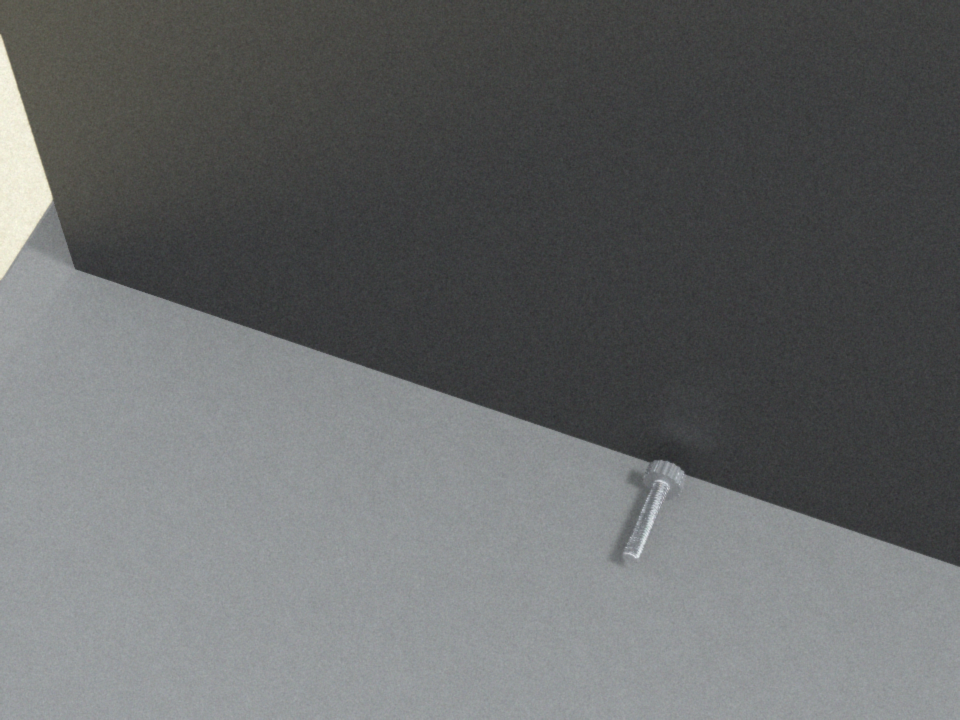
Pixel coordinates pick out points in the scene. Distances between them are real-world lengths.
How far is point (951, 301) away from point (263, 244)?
0.118m

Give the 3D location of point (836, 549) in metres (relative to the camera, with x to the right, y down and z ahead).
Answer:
(0.062, 0.033, 0.245)

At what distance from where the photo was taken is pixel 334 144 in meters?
0.223

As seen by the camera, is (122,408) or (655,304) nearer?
(655,304)

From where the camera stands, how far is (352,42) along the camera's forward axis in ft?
0.671

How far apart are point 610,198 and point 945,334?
2.06 inches

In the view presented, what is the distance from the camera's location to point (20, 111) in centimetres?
120.3

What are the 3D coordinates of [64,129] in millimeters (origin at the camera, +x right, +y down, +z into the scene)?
(-73, -41, 247)

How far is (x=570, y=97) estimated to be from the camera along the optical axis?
0.196 metres

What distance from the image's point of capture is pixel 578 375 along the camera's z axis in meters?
0.244

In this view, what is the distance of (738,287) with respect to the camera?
0.212m

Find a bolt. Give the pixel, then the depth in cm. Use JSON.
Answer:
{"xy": [660, 488], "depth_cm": 24.6}

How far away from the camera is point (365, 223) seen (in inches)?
9.25

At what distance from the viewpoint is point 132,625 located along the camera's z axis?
0.234 metres

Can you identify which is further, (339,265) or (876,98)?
(339,265)

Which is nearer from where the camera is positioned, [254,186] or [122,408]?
[254,186]

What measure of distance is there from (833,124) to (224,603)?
12.6 centimetres

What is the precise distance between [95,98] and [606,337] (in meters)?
0.095
